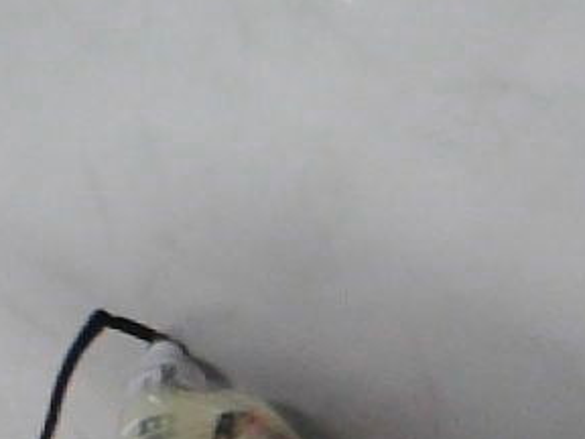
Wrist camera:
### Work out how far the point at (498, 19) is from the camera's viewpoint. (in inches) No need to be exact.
6

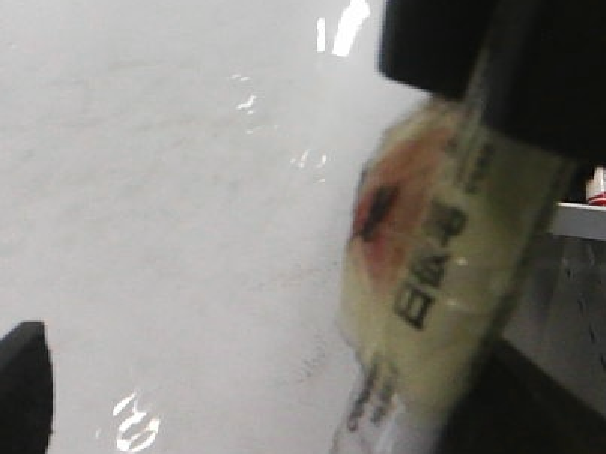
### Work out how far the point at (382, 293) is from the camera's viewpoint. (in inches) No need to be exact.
4

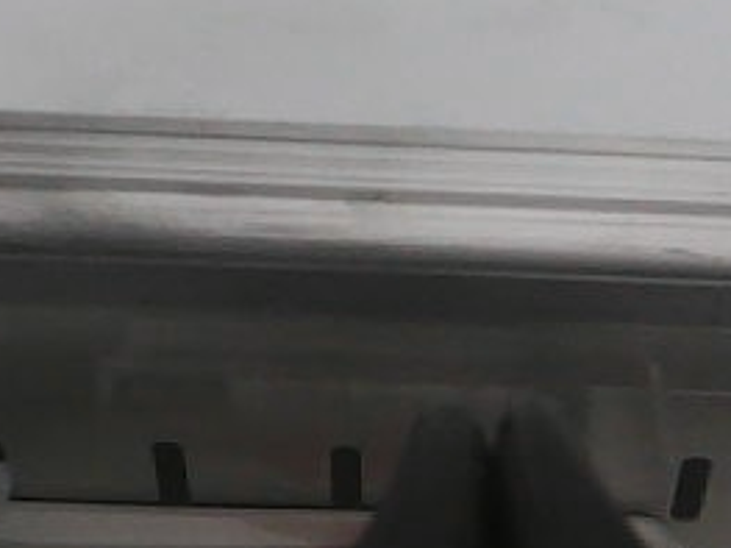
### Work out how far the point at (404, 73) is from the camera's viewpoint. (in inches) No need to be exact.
8

